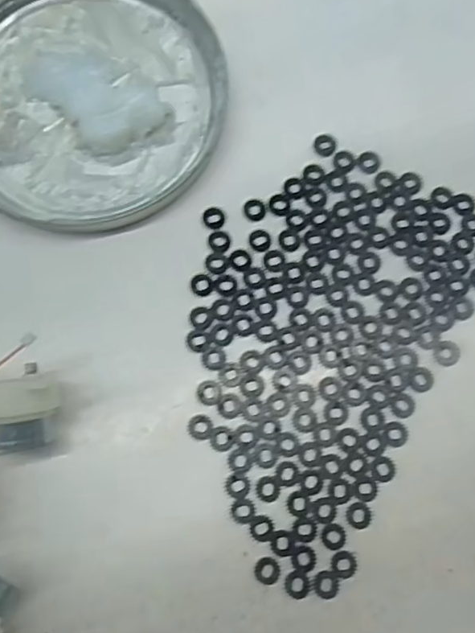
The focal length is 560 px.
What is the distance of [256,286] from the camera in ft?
0.819

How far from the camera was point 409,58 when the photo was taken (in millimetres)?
279

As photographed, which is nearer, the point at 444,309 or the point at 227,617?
the point at 227,617

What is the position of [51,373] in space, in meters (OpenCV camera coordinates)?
(-0.079, 0.025, 0.239)

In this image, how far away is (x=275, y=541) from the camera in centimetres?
21.8

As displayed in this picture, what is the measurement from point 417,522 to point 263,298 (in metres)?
0.113

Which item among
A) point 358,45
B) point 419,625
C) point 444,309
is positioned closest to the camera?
point 419,625

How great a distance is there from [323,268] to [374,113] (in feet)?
0.264

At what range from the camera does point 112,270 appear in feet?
0.835

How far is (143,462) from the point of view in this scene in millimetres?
229

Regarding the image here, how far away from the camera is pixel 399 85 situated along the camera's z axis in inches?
10.88

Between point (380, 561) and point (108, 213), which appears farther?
point (108, 213)

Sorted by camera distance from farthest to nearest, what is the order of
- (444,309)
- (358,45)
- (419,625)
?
(358,45) > (444,309) > (419,625)

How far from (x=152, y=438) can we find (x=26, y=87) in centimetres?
17.6

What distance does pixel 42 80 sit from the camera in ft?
0.915

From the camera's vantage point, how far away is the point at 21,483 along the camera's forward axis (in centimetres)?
22.8

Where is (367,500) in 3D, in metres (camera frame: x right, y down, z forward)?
(0.053, 0.075, 0.223)

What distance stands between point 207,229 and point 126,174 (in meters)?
0.047

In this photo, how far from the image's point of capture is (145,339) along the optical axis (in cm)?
24.5

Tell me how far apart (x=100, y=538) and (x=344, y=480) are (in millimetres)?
103

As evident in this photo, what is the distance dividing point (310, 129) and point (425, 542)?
0.189 m

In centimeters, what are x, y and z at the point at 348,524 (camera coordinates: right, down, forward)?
(4.5, 8.5, 22.0)

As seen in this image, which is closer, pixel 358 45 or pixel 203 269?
pixel 203 269
